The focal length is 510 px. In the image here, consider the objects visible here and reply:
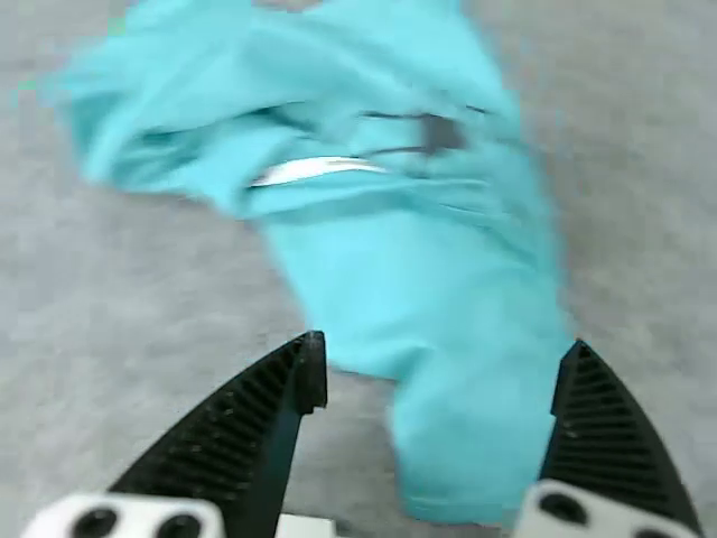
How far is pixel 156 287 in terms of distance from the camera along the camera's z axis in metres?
0.258

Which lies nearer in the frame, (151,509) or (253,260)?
(151,509)

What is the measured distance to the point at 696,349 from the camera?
0.899 feet

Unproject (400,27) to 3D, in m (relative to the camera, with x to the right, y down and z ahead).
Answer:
(0.028, -0.121, 0.262)

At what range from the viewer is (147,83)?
255 mm

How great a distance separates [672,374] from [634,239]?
0.248 ft

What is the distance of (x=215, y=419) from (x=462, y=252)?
0.184 meters

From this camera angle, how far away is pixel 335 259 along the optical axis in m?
0.264

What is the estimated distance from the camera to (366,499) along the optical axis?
27.0 centimetres

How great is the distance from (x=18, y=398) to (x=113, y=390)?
4.8cm

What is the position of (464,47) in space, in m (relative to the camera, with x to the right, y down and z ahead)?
(0.061, -0.112, 0.264)

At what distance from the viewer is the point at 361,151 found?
26.2 centimetres

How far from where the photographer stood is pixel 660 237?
272 millimetres

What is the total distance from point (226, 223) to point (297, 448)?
0.122 metres

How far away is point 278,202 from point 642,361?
21.0 centimetres

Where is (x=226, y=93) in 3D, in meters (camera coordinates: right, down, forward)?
(-0.059, -0.086, 0.257)

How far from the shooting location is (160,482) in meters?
0.083

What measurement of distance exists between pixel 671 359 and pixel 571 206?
0.098 metres

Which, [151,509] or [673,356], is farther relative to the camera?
[673,356]

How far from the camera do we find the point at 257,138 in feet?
0.848

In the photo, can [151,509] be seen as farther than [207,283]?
No
